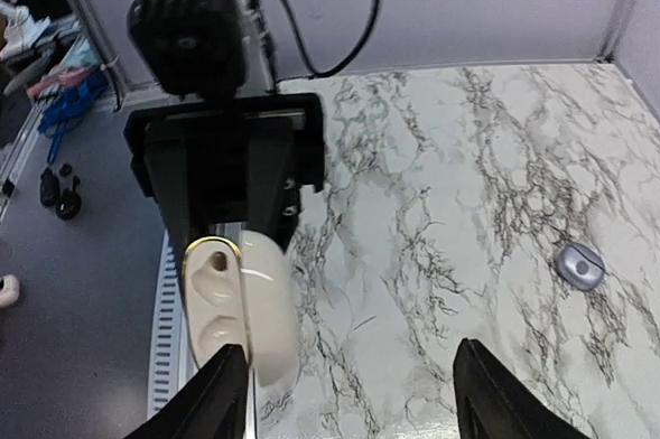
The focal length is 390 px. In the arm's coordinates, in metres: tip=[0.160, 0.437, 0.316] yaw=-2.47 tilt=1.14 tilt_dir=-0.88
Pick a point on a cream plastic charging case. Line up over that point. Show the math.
Cream plastic charging case: at (238, 288)
Going straight down, the gripper lands at: (365, 417)
Offset right in the picture ≈ -0.039 m
Offset up in the picture ≈ 0.028 m
Picture right, in the arm's axes = (cos(yaw), sin(yaw)) = (cos(-2.47), sin(-2.47)) = (-0.783, -0.622)
Picture up, in the arm's axes = (-sin(yaw), cos(yaw)) = (0.622, -0.783)
Move = offset right × picture right + offset up × picture up = -0.039 × (-0.783, -0.622) + 0.028 × (0.622, -0.783) = (0.048, 0.002) m
Target = tip + move = (0.160, 0.437) + (0.048, 0.002) = (0.208, 0.439) m
Distance to move = √(0.048² + 0.002²) = 0.048 m
Lined up to begin with (within 0.02 m)? 0.048 ≥ 0.02, so no
